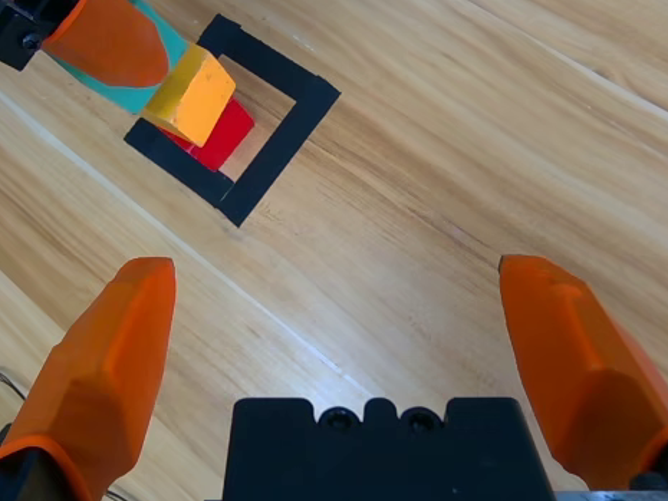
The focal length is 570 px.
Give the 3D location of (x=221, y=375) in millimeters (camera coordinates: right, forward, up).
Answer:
(-66, 328, -73)

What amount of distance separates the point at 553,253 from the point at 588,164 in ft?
0.172

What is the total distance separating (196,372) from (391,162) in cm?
16.8

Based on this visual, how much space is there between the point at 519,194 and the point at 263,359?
17.1cm

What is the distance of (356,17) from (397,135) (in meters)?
0.081

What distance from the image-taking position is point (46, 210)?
364 mm

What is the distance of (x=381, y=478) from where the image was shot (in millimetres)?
72

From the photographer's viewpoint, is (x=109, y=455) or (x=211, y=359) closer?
(x=109, y=455)

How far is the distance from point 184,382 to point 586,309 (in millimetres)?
267

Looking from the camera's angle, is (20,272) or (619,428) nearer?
(619,428)

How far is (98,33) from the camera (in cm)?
18.5

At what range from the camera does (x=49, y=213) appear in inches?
14.31

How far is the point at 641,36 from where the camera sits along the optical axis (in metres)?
0.313

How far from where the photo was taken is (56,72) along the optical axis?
1.241 ft

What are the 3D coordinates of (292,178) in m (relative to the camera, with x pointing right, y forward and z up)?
(-0.025, 0.337, 0.043)

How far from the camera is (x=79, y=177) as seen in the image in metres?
0.363

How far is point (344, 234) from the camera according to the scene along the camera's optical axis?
0.327 metres

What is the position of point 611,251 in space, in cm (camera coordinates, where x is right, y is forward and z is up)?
(14.6, 30.1, -0.1)

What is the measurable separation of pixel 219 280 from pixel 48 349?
121mm

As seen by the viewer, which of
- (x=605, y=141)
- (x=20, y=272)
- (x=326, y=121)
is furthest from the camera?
(x=20, y=272)

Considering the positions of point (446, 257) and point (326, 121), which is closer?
point (446, 257)

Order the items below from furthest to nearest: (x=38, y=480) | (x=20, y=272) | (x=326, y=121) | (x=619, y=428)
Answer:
(x=20, y=272) → (x=326, y=121) → (x=619, y=428) → (x=38, y=480)

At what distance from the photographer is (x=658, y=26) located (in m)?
0.312
